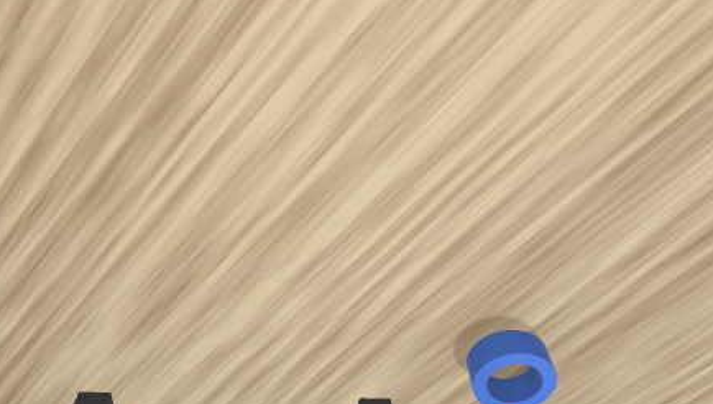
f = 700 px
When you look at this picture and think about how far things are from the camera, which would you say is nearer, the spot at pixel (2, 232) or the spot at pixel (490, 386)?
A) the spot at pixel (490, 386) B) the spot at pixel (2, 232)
B
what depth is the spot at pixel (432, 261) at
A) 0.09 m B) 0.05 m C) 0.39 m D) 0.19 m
C
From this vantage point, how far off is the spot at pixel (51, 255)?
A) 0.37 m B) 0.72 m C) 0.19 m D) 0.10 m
A
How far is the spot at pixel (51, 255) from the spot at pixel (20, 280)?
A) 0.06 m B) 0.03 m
B
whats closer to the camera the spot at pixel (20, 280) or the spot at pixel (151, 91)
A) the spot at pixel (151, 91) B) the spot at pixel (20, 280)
A
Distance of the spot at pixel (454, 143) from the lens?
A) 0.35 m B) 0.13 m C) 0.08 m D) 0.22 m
A
